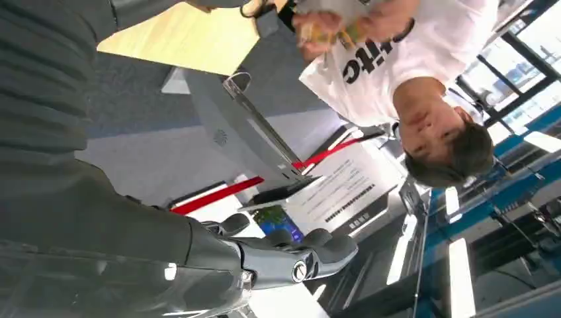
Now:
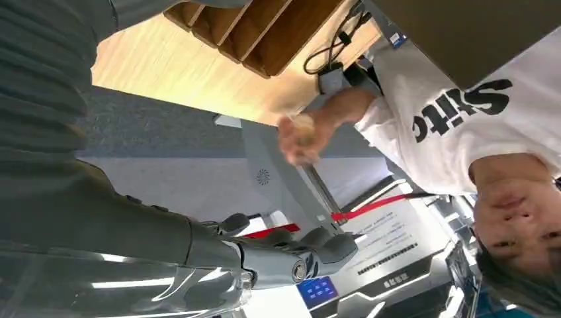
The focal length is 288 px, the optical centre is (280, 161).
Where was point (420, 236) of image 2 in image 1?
[376, 177]
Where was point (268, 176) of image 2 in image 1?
[226, 135]
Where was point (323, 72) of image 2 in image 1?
[259, 14]
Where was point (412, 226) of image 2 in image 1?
[368, 169]
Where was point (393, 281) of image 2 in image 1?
[358, 222]
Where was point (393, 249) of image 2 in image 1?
[354, 193]
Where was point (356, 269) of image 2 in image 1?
[324, 217]
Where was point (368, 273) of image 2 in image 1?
[335, 219]
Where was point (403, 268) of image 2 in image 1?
[364, 209]
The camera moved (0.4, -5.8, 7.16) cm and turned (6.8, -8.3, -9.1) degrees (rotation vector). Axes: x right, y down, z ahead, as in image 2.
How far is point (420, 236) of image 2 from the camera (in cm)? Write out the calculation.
Same point in image 1: (376, 177)
Lens distortion: small
Corrected for the turn = (376, 177) rotated by (-6.8, 8.3, 9.1) degrees = (420, 233)
Shift in y = 233 − 236 = -3 px, too small to triangulate
Estimated depth ≈ 723.2 cm
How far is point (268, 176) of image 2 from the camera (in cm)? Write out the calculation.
Same point in image 1: (226, 135)
Lens distortion: small
Corrected for the turn = (226, 135) rotated by (-6.8, 8.3, 9.1) degrees = (270, 165)
Shift in y = 165 − 176 = -11 px
Pixels from centre = 165 − 161 = 4 px
Depth = (focal length × move down − pixels from centre × move ahead) / shift = (288 × (-5.8) − 4 × 7.16) / (-11) = (-1670.4 − 28.64) / (-11) = -1699.04 / (-11) = 154.5 cm
